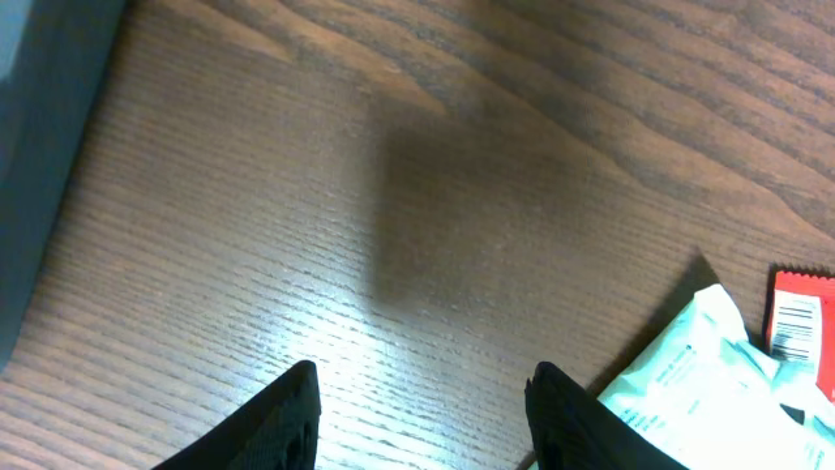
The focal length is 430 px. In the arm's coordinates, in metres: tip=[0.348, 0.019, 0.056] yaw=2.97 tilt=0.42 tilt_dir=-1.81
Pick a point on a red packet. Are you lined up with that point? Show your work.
Red packet: at (801, 320)
Where the gripper would land: (412, 318)
Gap right in the picture ≈ 0.146 m
Gap up in the picture ≈ 0.002 m
Picture right, in the arm's axes = (cos(yaw), sin(yaw)) = (cos(2.97), sin(2.97)) = (-0.985, 0.171)
Picture up, in the arm's axes = (-sin(yaw), cos(yaw)) = (-0.171, -0.985)
Move = gap right × picture right + gap up × picture up = 0.146 × (-0.985, 0.171) + 0.002 × (-0.171, -0.985) = (-0.144, 0.023) m
Goal = tip + move = (0.348, 0.019) + (-0.144, 0.023) = (0.204, 0.042) m
Length of the move = √((-0.144)² + 0.023²) = 0.146 m
Lined up (within 0.02 m)? 0.146 ≥ 0.02, so no
